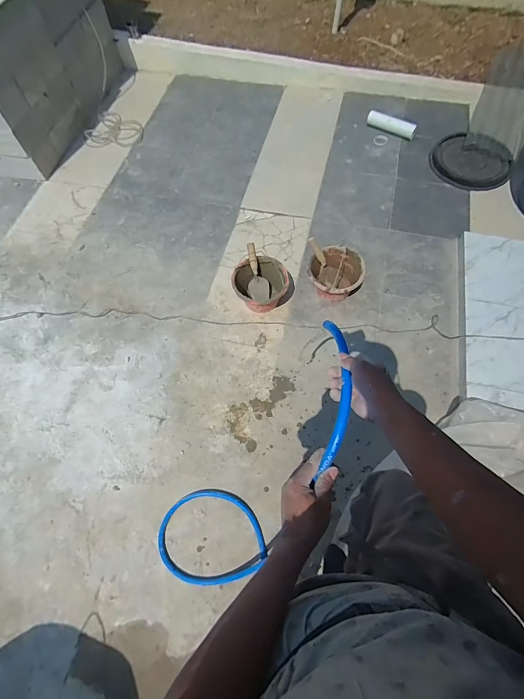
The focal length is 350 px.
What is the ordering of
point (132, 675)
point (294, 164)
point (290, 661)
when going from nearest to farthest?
point (290, 661) → point (132, 675) → point (294, 164)

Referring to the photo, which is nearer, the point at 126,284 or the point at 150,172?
the point at 126,284

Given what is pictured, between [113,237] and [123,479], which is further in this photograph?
[113,237]

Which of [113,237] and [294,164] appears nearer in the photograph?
[113,237]

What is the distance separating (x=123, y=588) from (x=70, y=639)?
0.648 ft

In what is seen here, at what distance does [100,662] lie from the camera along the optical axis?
1.09m

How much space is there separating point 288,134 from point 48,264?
1543 millimetres

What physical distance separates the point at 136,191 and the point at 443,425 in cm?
192.9

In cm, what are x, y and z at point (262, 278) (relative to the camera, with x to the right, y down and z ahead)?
(0.1, -32.4, 159.8)

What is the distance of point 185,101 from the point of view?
2302 millimetres

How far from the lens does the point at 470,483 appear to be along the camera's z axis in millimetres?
402

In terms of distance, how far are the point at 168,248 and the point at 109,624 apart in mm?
1562

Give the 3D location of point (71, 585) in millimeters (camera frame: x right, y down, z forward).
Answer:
(-641, 794, 1183)

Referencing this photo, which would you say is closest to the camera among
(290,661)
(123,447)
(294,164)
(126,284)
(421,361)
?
(290,661)

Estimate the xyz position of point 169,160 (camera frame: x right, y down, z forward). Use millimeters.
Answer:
(-540, -1109, 2059)

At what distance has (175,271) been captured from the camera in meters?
1.79

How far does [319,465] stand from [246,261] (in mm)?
1155

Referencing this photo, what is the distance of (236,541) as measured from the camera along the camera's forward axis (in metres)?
1.22

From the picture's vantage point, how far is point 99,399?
57.86 inches

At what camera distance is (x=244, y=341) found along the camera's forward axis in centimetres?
156.0

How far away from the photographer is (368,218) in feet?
6.18

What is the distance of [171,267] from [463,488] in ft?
5.45

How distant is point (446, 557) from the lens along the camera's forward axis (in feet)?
1.72
